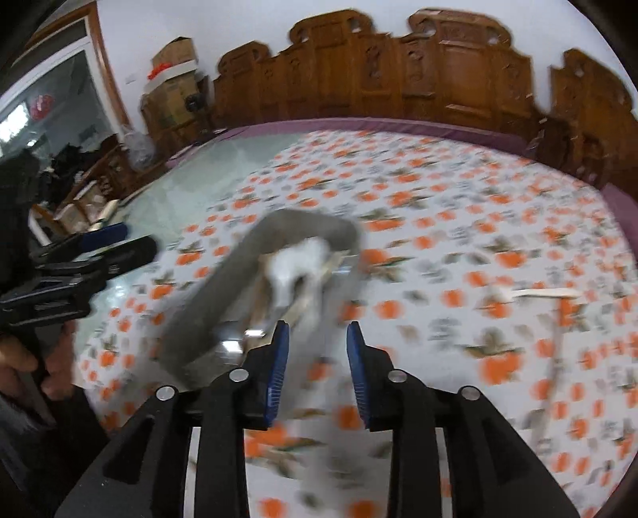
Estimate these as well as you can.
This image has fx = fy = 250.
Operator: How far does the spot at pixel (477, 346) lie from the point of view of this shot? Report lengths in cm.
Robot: 17.7 cm, roughly.
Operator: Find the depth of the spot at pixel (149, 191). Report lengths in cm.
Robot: Around 67.3 cm.
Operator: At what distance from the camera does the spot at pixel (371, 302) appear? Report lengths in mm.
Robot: About 234 mm.
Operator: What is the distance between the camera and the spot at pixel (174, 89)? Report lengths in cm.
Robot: 125.1 cm from the camera.
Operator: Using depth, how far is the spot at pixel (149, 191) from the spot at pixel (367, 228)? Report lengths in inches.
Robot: approx 30.4 in
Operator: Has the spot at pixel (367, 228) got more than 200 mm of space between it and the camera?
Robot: yes
